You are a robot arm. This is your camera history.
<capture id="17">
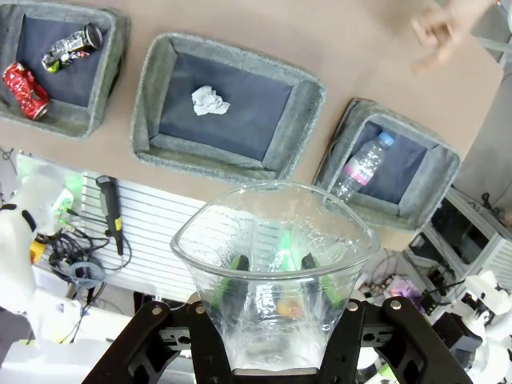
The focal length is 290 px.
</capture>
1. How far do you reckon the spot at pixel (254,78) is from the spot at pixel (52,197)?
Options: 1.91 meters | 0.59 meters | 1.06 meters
0.59 meters
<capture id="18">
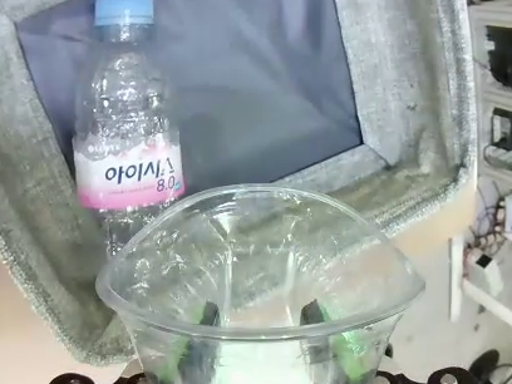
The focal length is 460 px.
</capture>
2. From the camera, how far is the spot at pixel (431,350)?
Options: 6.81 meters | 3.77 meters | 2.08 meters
2.08 meters
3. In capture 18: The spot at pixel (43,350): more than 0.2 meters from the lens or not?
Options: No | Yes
Yes
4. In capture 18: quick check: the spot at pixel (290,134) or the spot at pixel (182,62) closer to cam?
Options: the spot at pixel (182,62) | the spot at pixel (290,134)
the spot at pixel (182,62)
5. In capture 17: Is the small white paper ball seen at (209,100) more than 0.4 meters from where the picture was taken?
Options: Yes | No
Yes
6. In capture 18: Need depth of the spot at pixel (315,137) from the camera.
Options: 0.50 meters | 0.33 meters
0.33 meters
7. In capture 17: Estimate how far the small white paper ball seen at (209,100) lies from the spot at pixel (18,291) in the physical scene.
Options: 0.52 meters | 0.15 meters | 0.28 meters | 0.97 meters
0.52 meters
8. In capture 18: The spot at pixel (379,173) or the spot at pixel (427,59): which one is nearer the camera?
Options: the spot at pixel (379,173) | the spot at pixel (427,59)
the spot at pixel (427,59)
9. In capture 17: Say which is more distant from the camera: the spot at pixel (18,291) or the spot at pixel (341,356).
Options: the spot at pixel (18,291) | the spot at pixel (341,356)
the spot at pixel (18,291)
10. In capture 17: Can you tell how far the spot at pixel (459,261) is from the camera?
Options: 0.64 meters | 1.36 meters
1.36 meters
